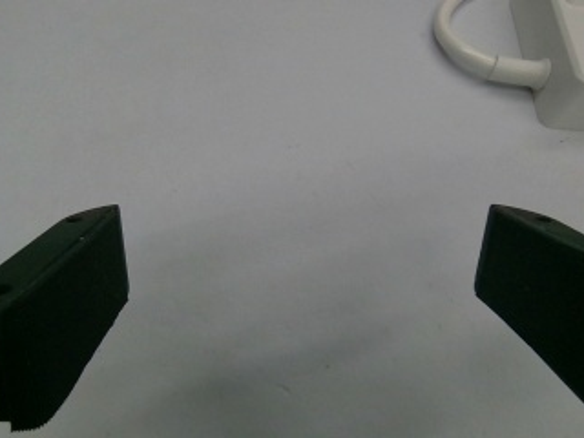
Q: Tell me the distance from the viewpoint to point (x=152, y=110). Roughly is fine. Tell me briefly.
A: Around 16cm.
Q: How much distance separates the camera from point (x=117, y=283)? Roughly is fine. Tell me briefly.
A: Maybe 9cm.
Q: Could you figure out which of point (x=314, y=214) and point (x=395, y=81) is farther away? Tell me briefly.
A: Point (x=395, y=81), it's more distant.
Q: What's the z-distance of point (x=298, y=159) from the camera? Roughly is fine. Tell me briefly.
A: About 15cm from the camera.
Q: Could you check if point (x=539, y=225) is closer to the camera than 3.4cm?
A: no
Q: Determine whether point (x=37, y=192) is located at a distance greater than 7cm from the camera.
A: yes
